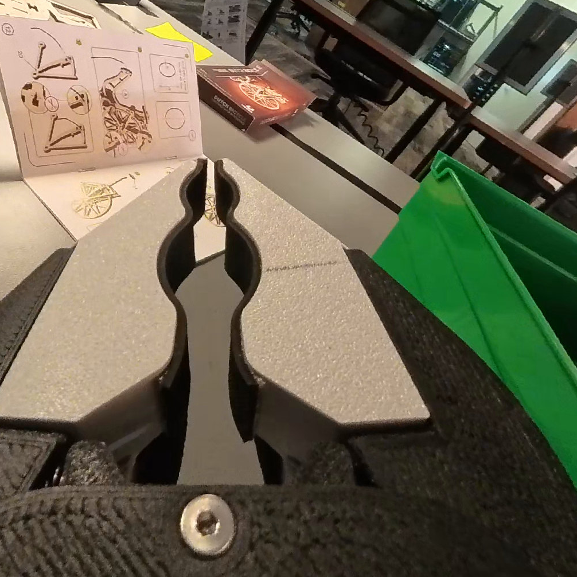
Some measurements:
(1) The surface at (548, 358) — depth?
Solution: Around 17.3 centimeters.
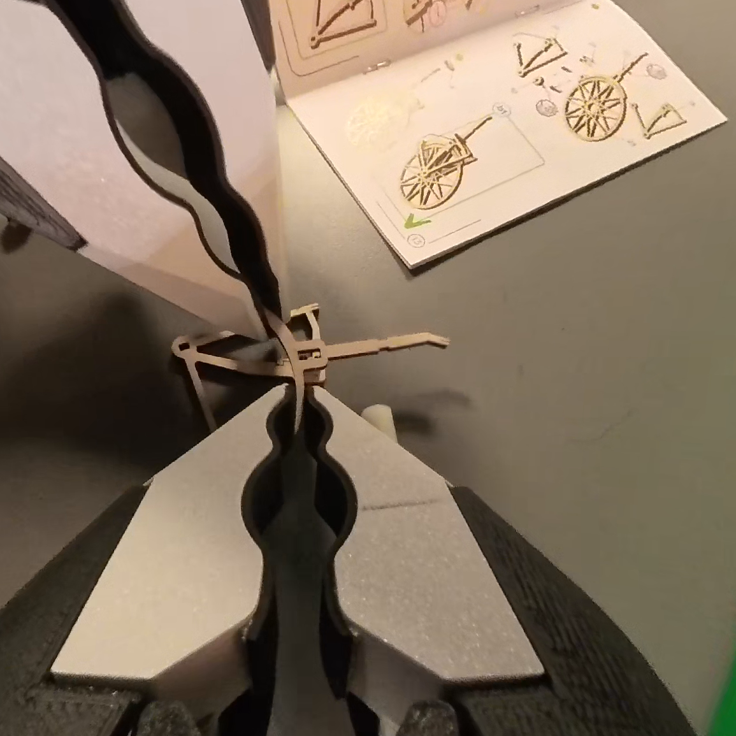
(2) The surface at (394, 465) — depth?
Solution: Around 10.2 centimeters.
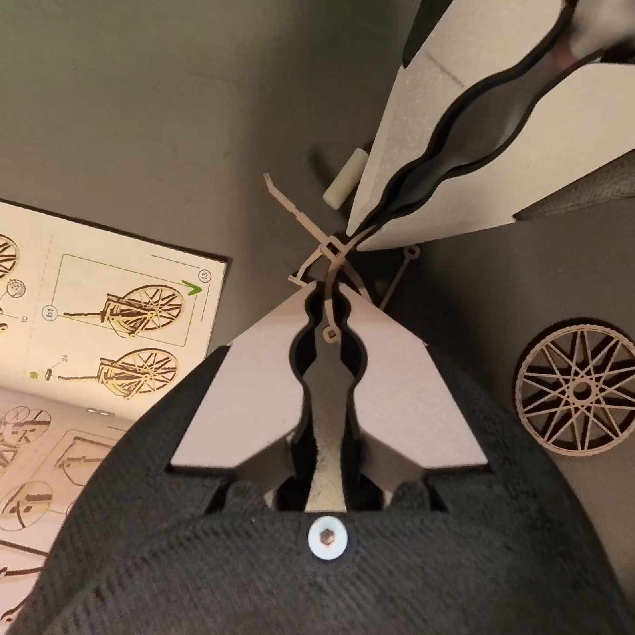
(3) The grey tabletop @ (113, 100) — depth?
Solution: Around 15.4 centimeters.
